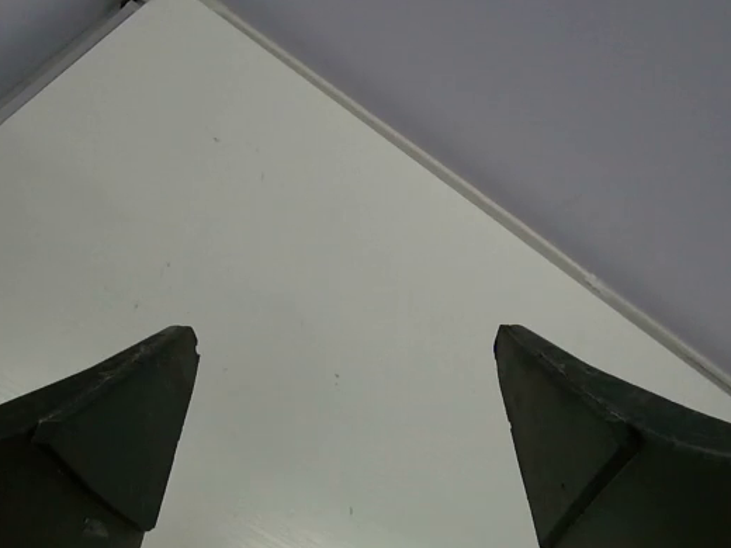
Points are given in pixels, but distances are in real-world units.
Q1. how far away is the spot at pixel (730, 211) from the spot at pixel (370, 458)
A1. 42.6 centimeters.

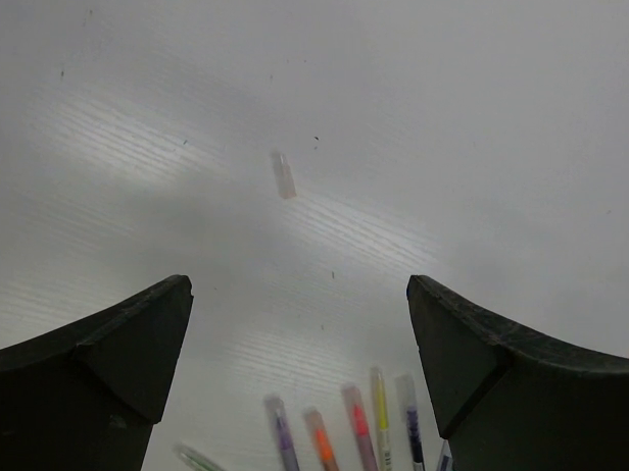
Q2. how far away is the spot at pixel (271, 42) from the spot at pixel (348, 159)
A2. 10.1 centimeters.

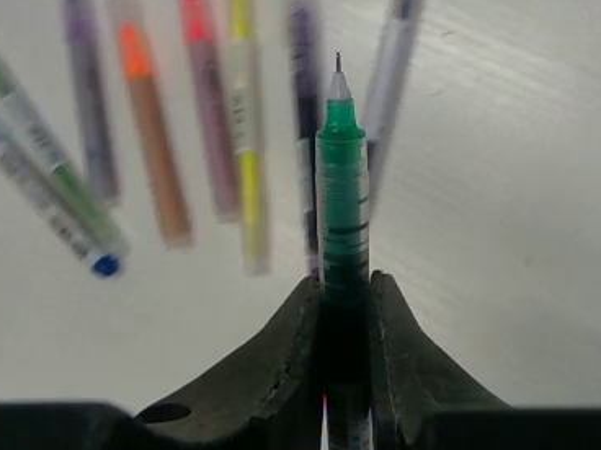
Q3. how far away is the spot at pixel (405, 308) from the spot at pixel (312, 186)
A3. 15.5 centimeters.

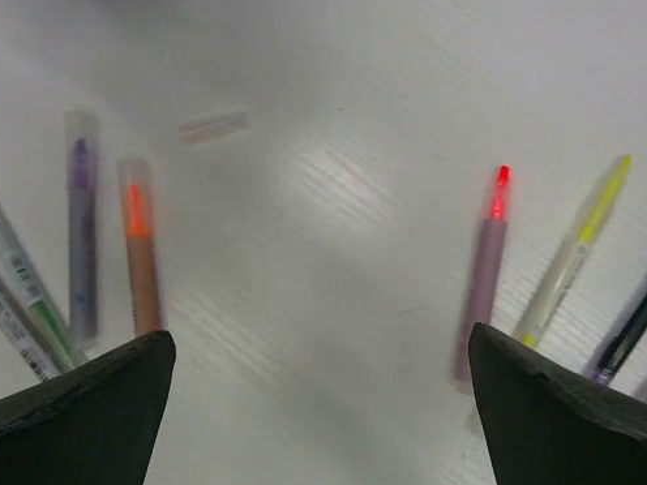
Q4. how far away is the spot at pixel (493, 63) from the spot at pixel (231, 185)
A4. 13.6 centimeters.

